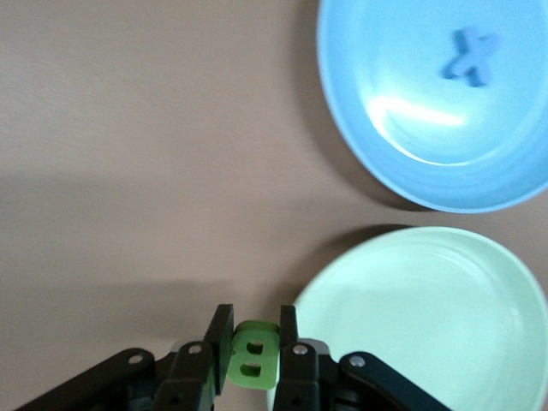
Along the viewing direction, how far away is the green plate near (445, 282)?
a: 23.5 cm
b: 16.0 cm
a
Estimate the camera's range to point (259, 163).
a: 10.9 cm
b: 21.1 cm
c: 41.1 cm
b
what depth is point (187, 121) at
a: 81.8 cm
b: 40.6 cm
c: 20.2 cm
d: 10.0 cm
c
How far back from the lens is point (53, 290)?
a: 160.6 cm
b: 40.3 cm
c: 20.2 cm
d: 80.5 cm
c
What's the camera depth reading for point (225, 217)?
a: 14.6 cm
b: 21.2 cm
b
